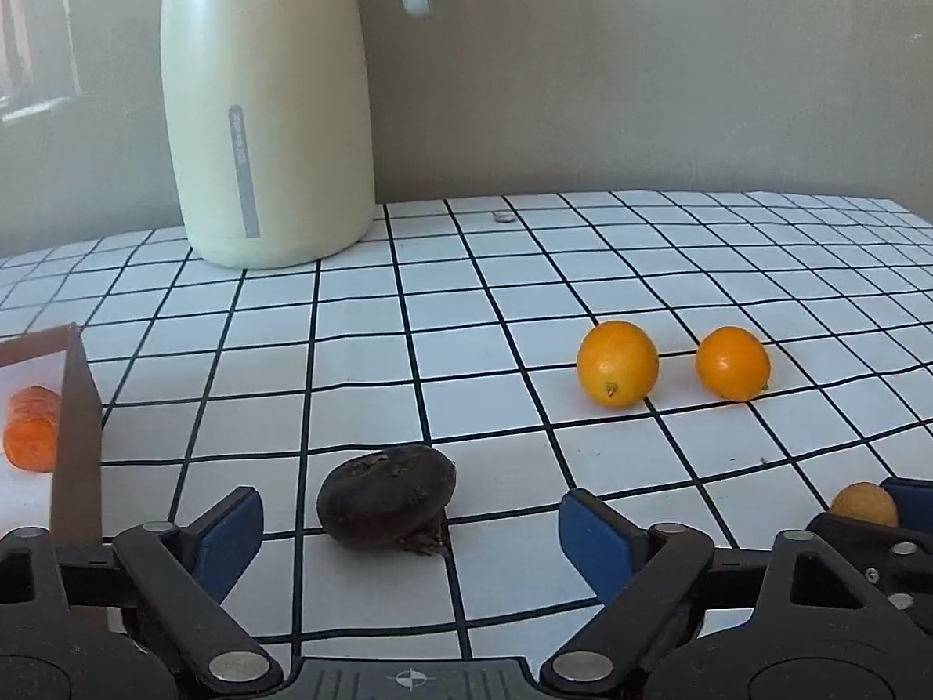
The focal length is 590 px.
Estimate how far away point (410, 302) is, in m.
0.31
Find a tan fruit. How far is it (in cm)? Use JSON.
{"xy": [866, 503], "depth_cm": 14.4}
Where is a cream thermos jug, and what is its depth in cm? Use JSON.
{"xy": [267, 89], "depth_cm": 29.5}
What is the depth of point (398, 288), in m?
0.33
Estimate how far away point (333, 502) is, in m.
0.17
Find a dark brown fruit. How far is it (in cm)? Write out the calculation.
Location: (384, 493)
Edge pixels: (318, 493), (450, 500)
Apparent size = sqrt((450 - 318)^2 + (500 - 493)^2) = 132 px
Real size: about 4.0 cm
Distance = focal length * real size / apparent size = 590 * 4.0 / 132 = 17.9 cm
